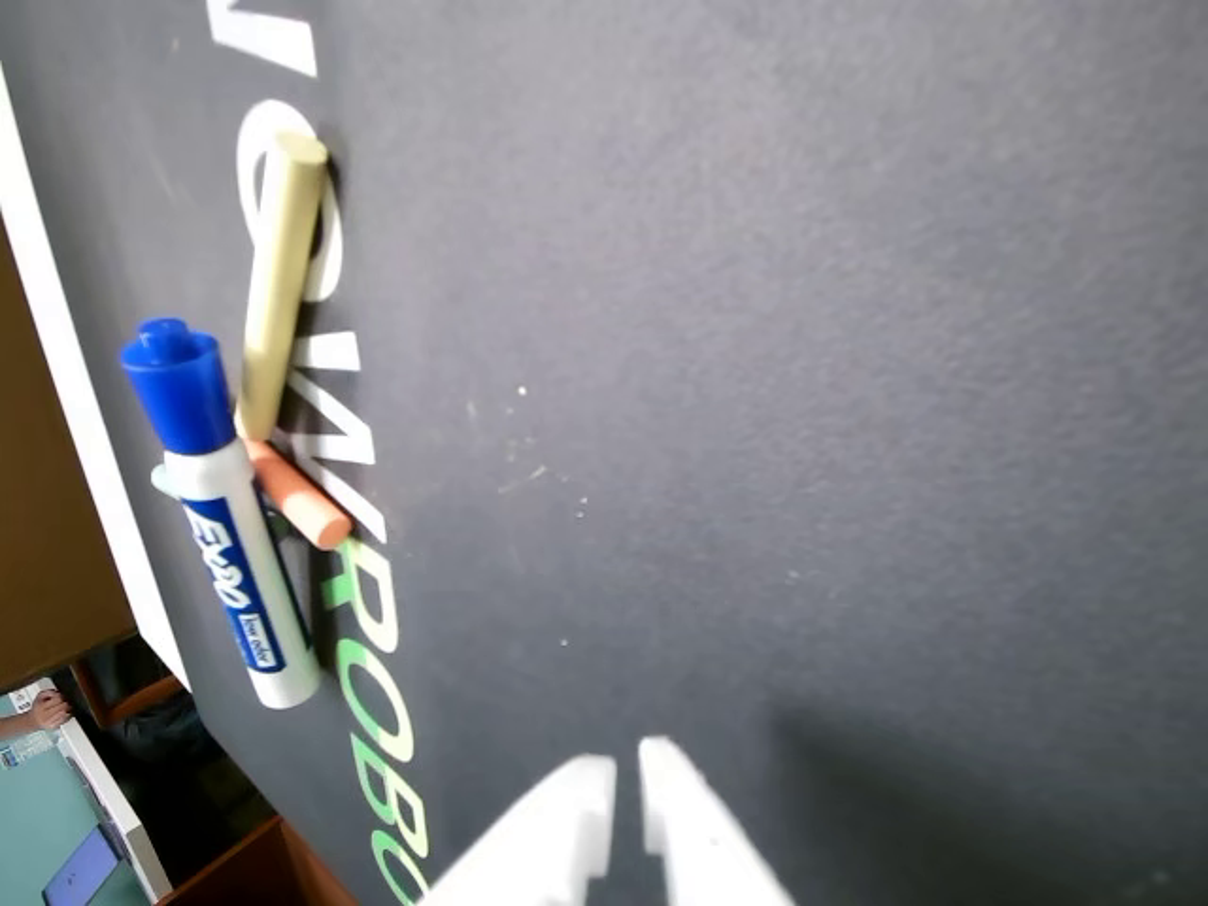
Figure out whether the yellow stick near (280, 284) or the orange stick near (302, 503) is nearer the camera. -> the yellow stick
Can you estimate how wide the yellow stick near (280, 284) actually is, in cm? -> 1.0 centimeters
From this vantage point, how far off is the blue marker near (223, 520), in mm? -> 156 millimeters
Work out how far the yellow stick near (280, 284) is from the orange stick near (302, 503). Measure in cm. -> 5.4 centimeters
